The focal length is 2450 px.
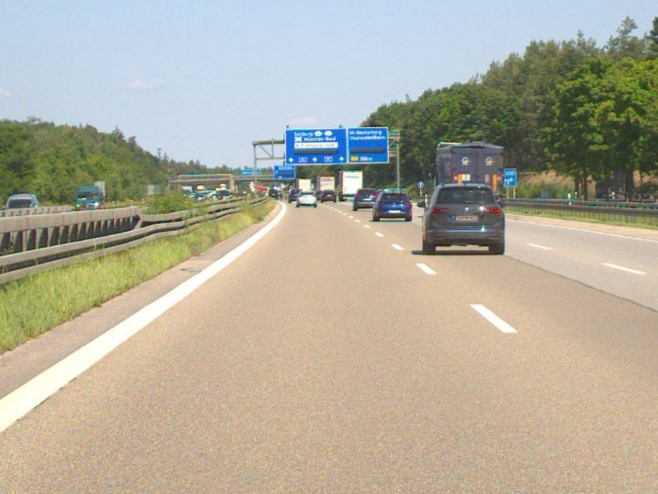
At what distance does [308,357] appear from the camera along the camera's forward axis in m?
20.7

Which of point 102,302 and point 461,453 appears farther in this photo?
point 102,302

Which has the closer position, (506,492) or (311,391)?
(506,492)

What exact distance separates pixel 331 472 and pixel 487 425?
8.78 ft

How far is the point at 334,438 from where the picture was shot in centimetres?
1435

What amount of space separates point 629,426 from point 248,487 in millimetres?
3848

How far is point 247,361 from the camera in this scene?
20.5 meters

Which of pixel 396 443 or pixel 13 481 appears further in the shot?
pixel 396 443

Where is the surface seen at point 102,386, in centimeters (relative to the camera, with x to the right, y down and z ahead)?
(-164, 100, 1787)

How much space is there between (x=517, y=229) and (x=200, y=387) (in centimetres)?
3625

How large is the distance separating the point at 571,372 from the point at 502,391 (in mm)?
1911

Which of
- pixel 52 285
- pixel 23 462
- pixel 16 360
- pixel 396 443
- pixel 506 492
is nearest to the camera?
pixel 506 492

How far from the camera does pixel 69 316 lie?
25.4 meters

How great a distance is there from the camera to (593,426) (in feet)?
49.8

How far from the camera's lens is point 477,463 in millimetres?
13141

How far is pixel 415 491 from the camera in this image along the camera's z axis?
12.0 meters

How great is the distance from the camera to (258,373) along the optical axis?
743 inches

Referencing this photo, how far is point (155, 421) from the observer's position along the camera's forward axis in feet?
50.1

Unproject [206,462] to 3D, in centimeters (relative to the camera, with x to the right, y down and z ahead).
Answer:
(-66, 115, 1326)

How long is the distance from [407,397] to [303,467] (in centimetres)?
439

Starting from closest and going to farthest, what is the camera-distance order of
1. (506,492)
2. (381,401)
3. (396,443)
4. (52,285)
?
(506,492) < (396,443) < (381,401) < (52,285)

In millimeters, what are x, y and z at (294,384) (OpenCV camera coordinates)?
(-252, 1008, 18146)

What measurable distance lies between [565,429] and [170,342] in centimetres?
830
